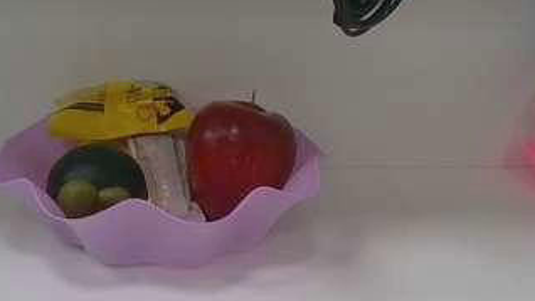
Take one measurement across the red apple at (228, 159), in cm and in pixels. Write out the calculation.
Physical span ≈ 7.3 cm
Endpoints: (188, 164), (297, 151)
Span in the image = √((297 − 188)² + (164 − 151)²) = 110 px
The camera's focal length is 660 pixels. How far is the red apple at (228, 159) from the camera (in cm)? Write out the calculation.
Depth = focal length × physical span ÷ span in the image = 660 × 7.3 ÷ 110 = 43.8 cm
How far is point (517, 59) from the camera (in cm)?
55.4
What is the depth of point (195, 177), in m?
0.443
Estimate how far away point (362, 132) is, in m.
0.568
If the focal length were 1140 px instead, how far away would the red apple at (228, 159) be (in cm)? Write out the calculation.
Depth = focal length × physical span ÷ span in the image = 1140 × 7.3 ÷ 110 = 75.7 cm
